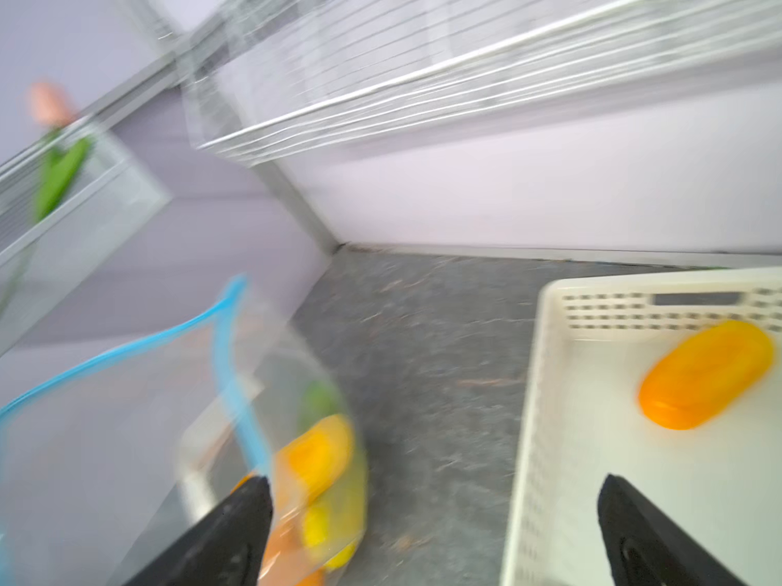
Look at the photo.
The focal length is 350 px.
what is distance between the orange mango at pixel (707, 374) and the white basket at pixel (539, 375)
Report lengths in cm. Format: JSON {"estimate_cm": 12.8}
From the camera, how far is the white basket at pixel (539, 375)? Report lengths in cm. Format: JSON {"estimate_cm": 31.3}
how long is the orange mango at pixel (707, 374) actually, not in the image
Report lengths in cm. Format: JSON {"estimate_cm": 11.5}
